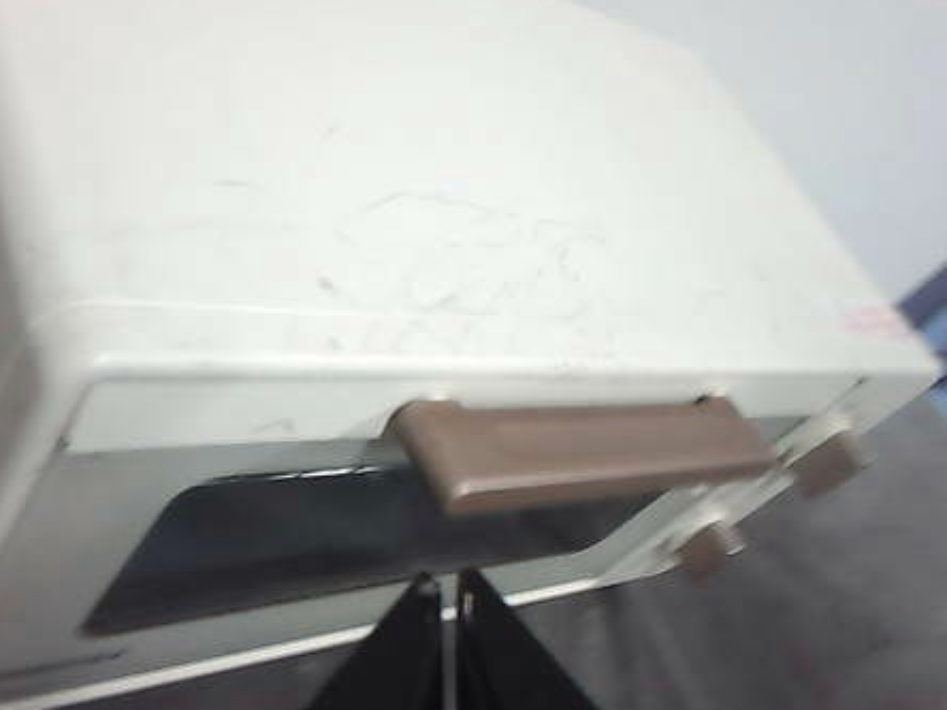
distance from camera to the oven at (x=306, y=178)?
The oven at (x=306, y=178) is at a depth of 23.2 centimetres.
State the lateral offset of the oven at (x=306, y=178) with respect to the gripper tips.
The side offset from the fingertips to the oven at (x=306, y=178) works out to 3.5 centimetres left.
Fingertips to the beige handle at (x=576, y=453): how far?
The Euclidean distance from the gripper fingertips to the beige handle at (x=576, y=453) is 11.9 centimetres.
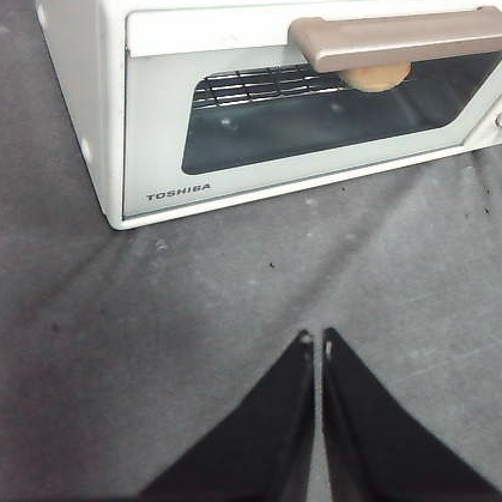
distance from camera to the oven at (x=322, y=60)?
The oven at (x=322, y=60) is at a depth of 24.8 centimetres.
